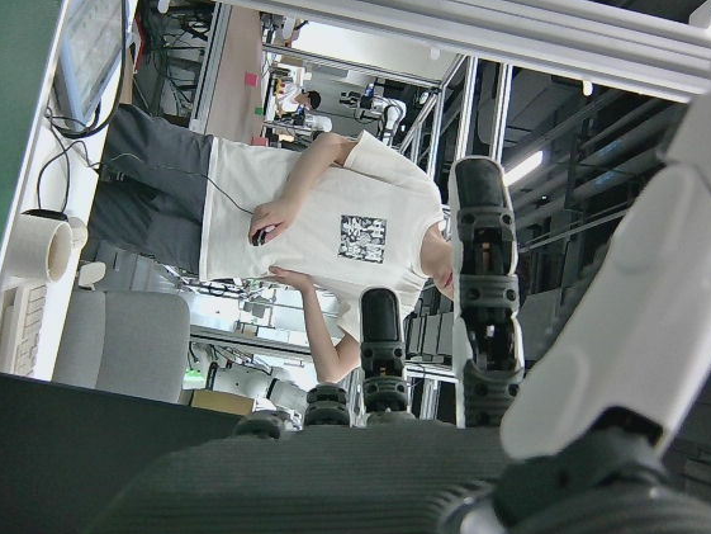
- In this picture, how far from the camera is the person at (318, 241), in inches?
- roughly 60.0 in
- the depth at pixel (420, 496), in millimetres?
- roughly 86 mm
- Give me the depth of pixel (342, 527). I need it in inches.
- roughly 3.1 in
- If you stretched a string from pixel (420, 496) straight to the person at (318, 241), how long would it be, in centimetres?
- roughly 144.6 cm
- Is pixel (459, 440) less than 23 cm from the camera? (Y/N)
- Y
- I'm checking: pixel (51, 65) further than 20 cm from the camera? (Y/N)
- Y
